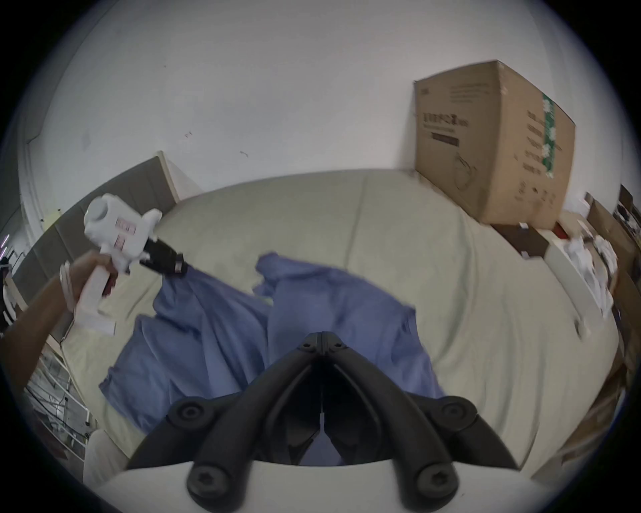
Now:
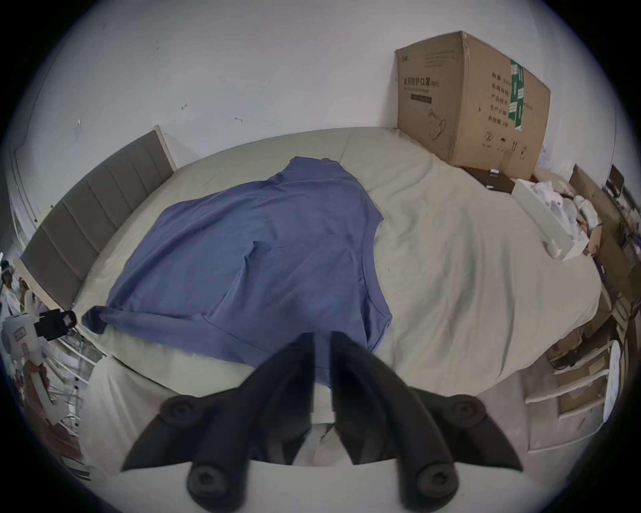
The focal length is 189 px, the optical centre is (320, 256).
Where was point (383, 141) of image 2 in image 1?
[404, 190]
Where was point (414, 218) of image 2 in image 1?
[451, 327]
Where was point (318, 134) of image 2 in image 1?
[330, 178]
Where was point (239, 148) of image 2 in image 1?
[243, 187]
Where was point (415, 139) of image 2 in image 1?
[437, 186]
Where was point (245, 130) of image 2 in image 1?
[251, 166]
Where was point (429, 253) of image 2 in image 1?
[464, 384]
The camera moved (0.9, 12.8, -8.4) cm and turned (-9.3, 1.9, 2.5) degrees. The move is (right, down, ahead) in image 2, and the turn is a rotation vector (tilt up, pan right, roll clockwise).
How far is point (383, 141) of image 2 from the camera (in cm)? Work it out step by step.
Match in image 1: (404, 190)
Lens distortion: too large to triangulate
Depth by eye ≈ 67.1 cm
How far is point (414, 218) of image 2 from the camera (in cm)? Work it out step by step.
Match in image 1: (451, 327)
Lens distortion: too large to triangulate
Depth by eye ≈ 32.5 cm
